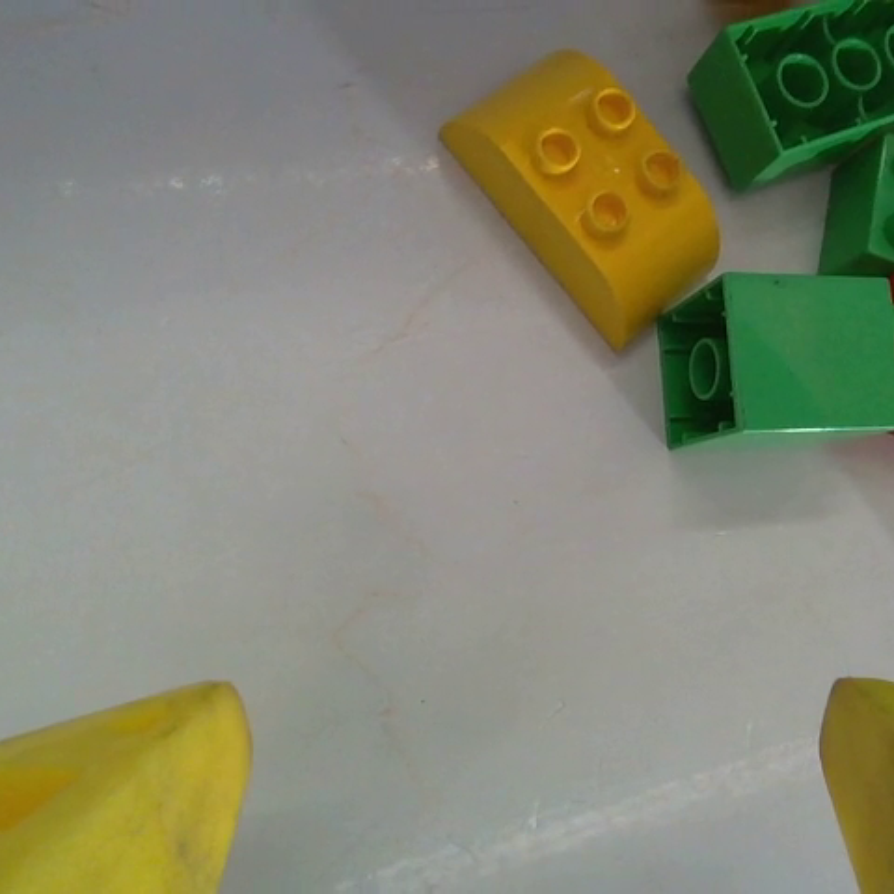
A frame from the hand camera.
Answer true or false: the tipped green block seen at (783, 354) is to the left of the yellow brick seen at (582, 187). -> false
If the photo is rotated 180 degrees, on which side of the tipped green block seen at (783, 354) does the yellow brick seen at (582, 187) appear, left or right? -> right
